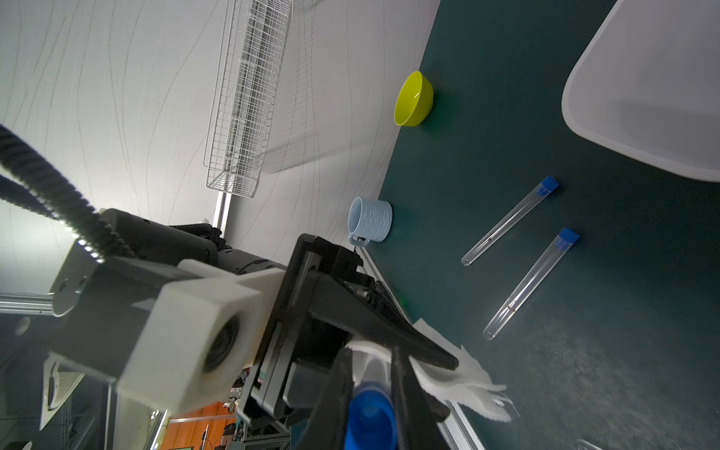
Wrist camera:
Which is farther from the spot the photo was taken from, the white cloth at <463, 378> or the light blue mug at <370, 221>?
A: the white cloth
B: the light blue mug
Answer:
B
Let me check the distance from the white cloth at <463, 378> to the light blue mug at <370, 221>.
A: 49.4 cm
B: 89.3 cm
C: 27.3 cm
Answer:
A
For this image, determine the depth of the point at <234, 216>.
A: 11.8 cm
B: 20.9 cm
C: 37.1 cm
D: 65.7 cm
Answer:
D
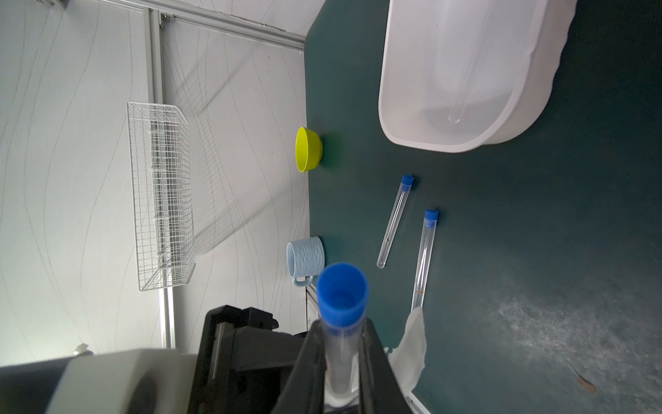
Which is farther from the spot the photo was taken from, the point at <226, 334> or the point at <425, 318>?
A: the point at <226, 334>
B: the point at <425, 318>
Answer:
B
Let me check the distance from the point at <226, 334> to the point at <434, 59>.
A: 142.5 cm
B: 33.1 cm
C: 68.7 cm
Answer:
B
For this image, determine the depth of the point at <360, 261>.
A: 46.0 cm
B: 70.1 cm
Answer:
A
